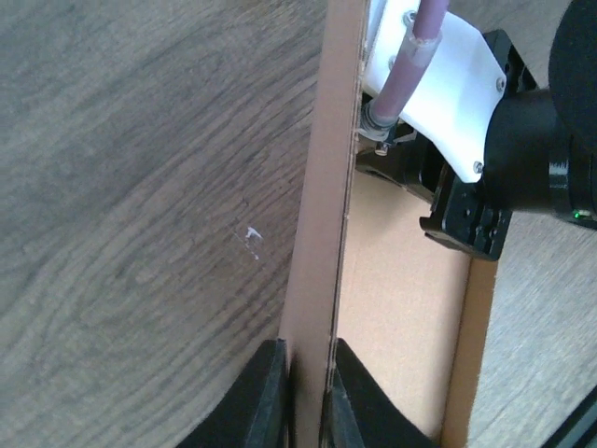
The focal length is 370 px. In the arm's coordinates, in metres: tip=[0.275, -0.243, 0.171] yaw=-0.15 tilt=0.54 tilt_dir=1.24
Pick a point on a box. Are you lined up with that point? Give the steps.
Box: at (407, 301)
Spot straight below the gripper: (304, 360)
Offset right in the picture ≈ 0.089 m
Offset up in the picture ≈ -0.003 m
Picture right, in the arm's axes = (cos(yaw), sin(yaw)) = (cos(-0.15), sin(-0.15)) = (0.989, -0.149)
Picture up, in the arm's axes = (-sin(yaw), cos(yaw)) = (0.149, 0.989)
Move = offset right * picture right + offset up * picture up = 0.089 * (0.989, -0.149) + (-0.003) * (0.149, 0.989) = (0.088, -0.016) m
Goal = tip + move = (0.275, -0.243) + (0.088, -0.016) = (0.363, -0.259) m
Length of the move = sqrt(0.088^2 + (-0.016)^2) = 0.089 m
Lined up (within 0.02 m)? 0.089 >= 0.02, so no
